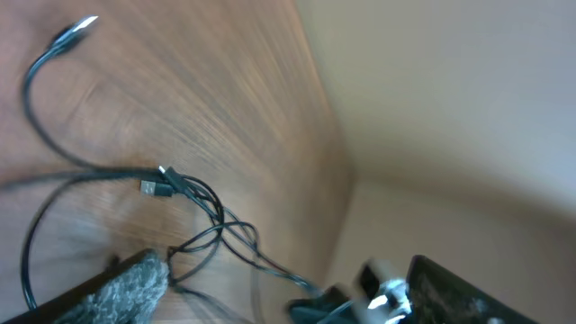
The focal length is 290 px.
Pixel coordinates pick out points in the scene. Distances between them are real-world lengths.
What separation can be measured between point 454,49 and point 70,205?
0.510 m

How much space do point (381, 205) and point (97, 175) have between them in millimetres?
965

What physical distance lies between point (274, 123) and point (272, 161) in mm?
62

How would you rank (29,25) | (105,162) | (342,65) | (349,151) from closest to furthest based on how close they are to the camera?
(29,25) < (105,162) < (342,65) < (349,151)

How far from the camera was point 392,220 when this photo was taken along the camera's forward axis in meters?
1.019

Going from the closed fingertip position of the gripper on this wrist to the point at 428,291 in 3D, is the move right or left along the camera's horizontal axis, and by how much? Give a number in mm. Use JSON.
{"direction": "right", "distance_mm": 42}

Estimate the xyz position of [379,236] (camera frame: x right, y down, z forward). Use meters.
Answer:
(0.315, 0.255, 1.012)

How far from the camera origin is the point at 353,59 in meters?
0.530

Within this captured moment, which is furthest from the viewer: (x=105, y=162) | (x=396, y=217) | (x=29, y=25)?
(x=396, y=217)

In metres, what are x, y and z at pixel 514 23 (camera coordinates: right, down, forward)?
(0.290, -0.179, 0.371)

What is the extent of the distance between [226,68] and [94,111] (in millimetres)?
157

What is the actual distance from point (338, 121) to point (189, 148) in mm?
496

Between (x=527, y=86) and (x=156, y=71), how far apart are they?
535 mm

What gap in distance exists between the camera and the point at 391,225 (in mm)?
1013

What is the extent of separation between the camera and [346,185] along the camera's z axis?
0.931 metres

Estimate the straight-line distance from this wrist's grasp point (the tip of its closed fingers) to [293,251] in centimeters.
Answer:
56.7

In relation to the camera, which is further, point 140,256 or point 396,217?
point 396,217

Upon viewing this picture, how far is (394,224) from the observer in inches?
39.82

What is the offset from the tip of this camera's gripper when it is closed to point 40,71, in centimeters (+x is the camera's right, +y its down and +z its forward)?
(-15.7, -9.2, 8.9)

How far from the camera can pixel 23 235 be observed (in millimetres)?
193

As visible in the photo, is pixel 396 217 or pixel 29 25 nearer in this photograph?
pixel 29 25

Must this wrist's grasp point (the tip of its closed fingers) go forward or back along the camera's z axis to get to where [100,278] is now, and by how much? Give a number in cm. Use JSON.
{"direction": "back", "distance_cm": 2.5}

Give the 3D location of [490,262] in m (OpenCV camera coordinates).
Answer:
(0.617, 0.305, 0.885)

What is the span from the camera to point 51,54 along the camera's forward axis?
0.188 metres

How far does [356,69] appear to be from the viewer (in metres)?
0.552

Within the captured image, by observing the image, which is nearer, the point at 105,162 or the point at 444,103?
the point at 105,162

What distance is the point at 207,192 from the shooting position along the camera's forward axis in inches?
13.76
